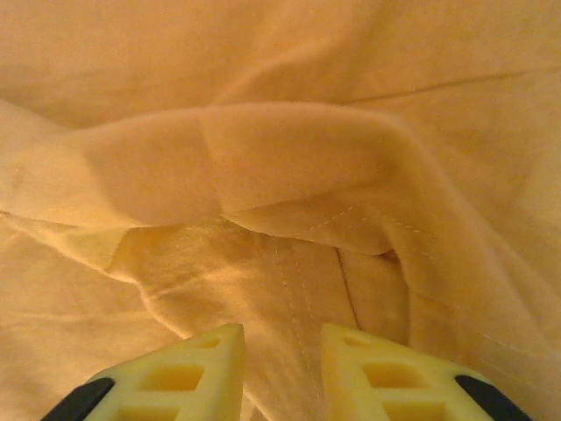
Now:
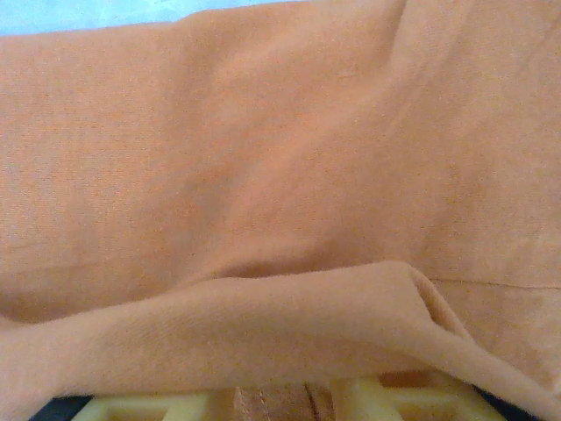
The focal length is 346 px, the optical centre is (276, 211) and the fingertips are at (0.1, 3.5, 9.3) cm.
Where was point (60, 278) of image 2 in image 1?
[122, 99]
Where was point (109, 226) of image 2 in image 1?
[161, 54]
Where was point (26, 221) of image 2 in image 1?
[96, 53]
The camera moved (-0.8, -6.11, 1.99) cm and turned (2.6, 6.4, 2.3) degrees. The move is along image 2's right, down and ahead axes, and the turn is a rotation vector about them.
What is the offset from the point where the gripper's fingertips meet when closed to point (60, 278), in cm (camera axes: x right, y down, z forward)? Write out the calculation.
Same point in image 1: (122, 99)
Lens distortion: small
Corrected for the turn = (122, 99) rotated by (-2.6, -6.4, -2.3) degrees = (71, 117)
Shift in y = 117 - 278 = -161 px
Pixels from centre = 117 - 211 = -94 px
Depth = (focal length × move down - pixels from centre × move ahead) / shift = (346 × (-6.11) - (-94) × 1.99) / (-161) = (-2114.06 - (-187.06)) / (-161) = -1927 / (-161) = 12.0 cm
Right of the camera = (x - centre x) × depth / focal length = (60 - 276) × 12.0 / 346 = -7.5 cm
Down from the camera = (y - centre y) × depth / focal length = (278 - 211) × 12.0 / 346 = 2.3 cm
Offset = (right, down, depth) - fingertips = (-7.5, 2.3, 12.0) - (0.1, 3.5, 9.3) = (-7.6, -1.2, 2.7) cm
Between the fingers? no
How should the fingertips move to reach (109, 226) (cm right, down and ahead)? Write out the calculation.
Same point in image 1: (161, 54)
Lens distortion: small
Corrected for the turn = (161, 54) rotated by (-2.6, -6.4, -2.3) degrees = (113, 72)
Shift in y = 72 - 226 = -154 px
Pixels from centre = 72 - 211 = -139 px
Depth = (focal length × move down - pixels from centre × move ahead) / shift = (346 × (-6.11) - (-139) × 1.99) / (-154) = (-2114.06 - (-276.61)) / (-154) = -1837.45 / (-154) = 11.9 cm
Right of the camera = (x - centre x) × depth / focal length = (109 - 276) × 11.9 / 346 = -5.7 cm
Down from the camera = (y - centre y) × depth / focal length = (226 - 211) × 11.9 / 346 = 0.5 cm
Offset = (right, down, depth) - fingertips = (-5.7, 0.5, 11.9) - (0.1, 3.5, 9.3) = (-5.8, -3.0, 2.6) cm
Between the fingers? no
